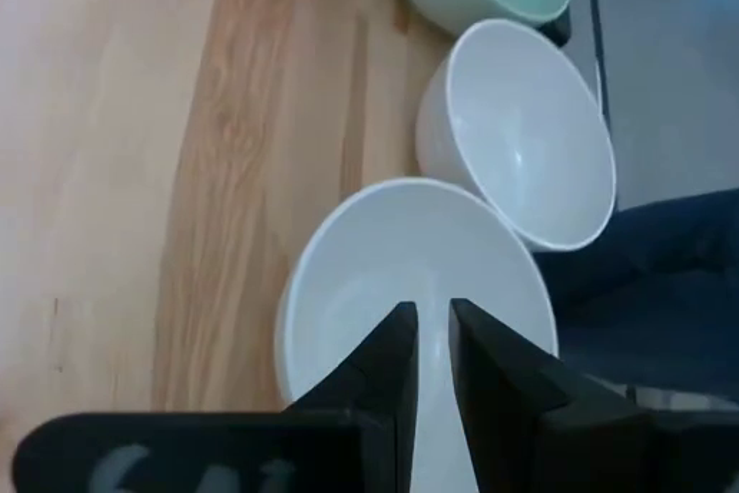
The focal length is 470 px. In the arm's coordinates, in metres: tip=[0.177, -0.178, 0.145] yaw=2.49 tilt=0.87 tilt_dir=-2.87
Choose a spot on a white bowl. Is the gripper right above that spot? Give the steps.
White bowl: pixel (414, 242)
Where the gripper would land: (278, 347)
Gap right in the image ≈ 0.084 m
Gap up in the image ≈ 0.063 m
Image right, in the arm's axes = (cos(yaw), sin(yaw)) = (cos(2.49), sin(2.49)) = (-0.795, 0.606)
Image up, in the arm's axes = (-sin(yaw), cos(yaw)) = (-0.606, -0.795)
Move = gap right * image right + gap up * image up = 0.084 * (-0.795, 0.606) + 0.063 * (-0.606, -0.795) = (-0.105, 0.001) m
Goal = tip + move = (0.177, -0.178) + (-0.105, 0.001) = (0.072, -0.177) m
Length of the move = sqrt((-0.105)^2 + 0.001^2) = 0.105 m
Lined up (within 0.02 m)? 0.105 >= 0.02, so no
